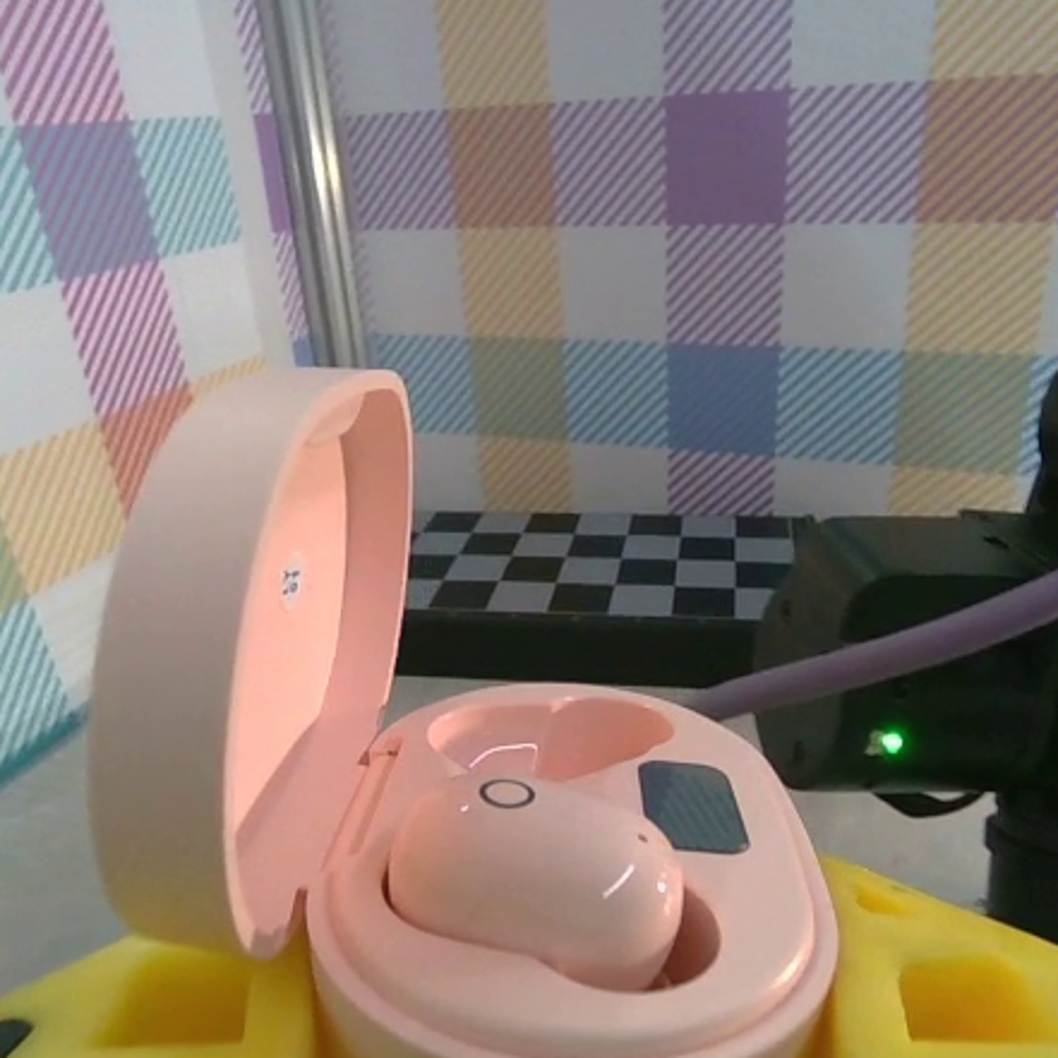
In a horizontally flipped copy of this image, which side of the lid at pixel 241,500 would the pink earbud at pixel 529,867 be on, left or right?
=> left
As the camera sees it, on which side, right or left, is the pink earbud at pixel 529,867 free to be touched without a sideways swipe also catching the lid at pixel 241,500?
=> right
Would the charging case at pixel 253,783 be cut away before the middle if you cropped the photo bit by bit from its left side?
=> yes
